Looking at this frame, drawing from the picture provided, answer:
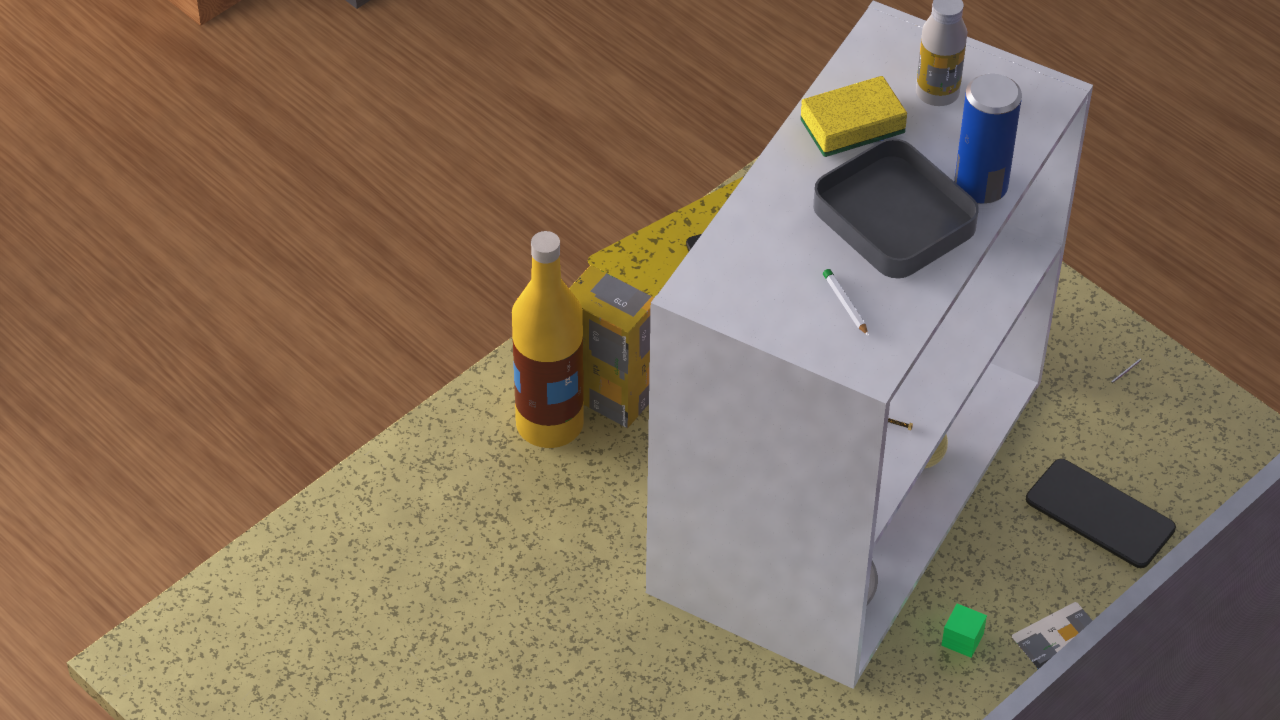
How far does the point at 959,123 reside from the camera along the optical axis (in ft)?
9.902

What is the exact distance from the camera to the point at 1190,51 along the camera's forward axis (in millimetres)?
4698

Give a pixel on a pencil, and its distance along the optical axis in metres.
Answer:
(845, 300), 2.857 metres

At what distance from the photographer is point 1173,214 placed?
447.9cm

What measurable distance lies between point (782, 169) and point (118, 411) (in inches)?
60.77

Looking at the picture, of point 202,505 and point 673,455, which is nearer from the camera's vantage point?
point 673,455

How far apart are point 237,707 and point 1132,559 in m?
0.967

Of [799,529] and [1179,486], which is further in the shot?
[1179,486]

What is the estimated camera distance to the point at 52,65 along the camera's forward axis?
465.7 centimetres

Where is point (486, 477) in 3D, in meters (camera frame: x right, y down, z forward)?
(-0.169, 0.129, 3.329)

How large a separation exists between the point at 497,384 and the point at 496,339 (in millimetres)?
904

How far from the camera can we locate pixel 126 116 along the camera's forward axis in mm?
4589

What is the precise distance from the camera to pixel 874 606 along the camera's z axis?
10.531 ft

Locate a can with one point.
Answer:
[988, 137]

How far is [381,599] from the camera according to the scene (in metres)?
3.224

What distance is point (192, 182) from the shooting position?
14.774 ft

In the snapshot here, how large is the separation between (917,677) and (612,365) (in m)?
0.479

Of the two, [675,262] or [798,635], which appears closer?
[798,635]

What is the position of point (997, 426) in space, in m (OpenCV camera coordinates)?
(0.398, 0.074, 3.366)
